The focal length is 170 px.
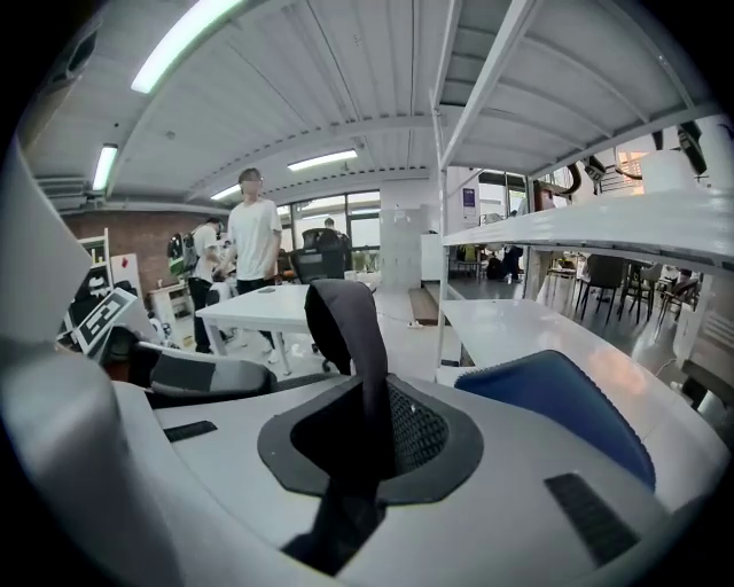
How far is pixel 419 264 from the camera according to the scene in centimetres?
381.0

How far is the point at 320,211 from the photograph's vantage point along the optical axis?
448.7 centimetres

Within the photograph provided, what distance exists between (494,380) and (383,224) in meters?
3.866

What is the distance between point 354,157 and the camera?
3.021 m

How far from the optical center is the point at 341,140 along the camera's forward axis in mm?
2366

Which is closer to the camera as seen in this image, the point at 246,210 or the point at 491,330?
the point at 491,330

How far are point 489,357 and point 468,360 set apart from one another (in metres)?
0.936

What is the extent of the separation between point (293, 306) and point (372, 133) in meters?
2.704

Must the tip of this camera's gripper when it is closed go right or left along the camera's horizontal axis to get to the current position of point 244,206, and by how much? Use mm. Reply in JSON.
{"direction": "left", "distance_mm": 1110}

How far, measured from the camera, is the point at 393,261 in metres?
3.909

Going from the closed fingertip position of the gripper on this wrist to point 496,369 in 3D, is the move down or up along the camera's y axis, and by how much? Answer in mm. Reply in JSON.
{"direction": "down", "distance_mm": 98}

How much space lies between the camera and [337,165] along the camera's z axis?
3.336 meters

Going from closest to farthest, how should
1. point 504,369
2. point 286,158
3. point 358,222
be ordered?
point 504,369 < point 286,158 < point 358,222

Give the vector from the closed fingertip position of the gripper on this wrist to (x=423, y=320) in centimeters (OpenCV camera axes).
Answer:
(64.1, 30.0, 207.1)

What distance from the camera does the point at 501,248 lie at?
11.847 feet

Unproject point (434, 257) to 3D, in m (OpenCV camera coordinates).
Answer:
(1.298, -0.783, 3.636)

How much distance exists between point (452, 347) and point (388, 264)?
264.4 centimetres

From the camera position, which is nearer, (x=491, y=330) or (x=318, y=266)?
(x=491, y=330)

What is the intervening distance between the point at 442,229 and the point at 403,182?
12.114 ft

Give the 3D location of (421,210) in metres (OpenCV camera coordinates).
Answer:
(1.024, -1.815, 3.517)

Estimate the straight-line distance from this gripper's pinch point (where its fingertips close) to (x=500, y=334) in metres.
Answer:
0.710

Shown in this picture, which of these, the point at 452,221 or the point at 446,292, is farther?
the point at 452,221

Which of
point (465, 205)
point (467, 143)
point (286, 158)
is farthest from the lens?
point (465, 205)

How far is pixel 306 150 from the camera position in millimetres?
2532

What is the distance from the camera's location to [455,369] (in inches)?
42.68

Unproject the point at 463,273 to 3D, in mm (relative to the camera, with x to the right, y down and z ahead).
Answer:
(2078, -460, 3768)

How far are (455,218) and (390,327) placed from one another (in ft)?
10.551
